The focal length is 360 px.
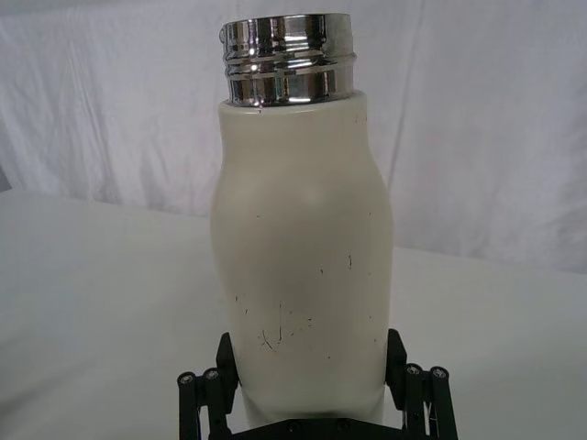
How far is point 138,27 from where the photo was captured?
53.0 centimetres

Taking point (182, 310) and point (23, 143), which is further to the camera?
point (23, 143)

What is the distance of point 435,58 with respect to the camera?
39.8 centimetres

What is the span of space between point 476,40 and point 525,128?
11.0 cm

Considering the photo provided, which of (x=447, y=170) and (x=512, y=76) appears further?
(x=447, y=170)

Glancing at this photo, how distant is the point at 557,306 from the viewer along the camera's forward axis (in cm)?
33.6

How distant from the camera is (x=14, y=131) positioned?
0.74 metres

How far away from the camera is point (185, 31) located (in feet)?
1.65

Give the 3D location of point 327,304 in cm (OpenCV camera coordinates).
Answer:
(1.1, 2.7, 12.2)

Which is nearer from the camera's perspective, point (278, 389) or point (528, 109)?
point (278, 389)

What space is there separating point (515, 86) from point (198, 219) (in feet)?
1.49

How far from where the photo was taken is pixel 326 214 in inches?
4.32

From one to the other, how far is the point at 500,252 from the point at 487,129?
162 mm

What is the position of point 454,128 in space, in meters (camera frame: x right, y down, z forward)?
(0.186, -0.114, 0.422)

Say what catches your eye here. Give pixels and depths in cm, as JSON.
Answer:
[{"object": "thermos", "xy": [299, 275], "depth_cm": 11.7}]

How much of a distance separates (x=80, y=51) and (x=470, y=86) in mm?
596

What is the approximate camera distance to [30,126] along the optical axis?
2.337ft

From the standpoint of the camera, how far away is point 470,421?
23.6 centimetres
